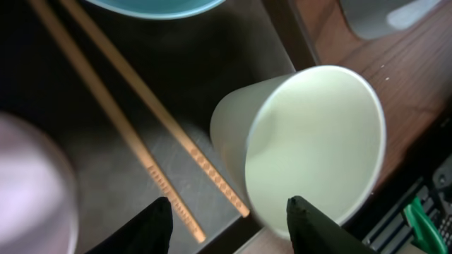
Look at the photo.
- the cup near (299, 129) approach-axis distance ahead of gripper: 6cm
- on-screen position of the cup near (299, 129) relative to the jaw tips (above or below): Above
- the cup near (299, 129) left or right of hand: Right
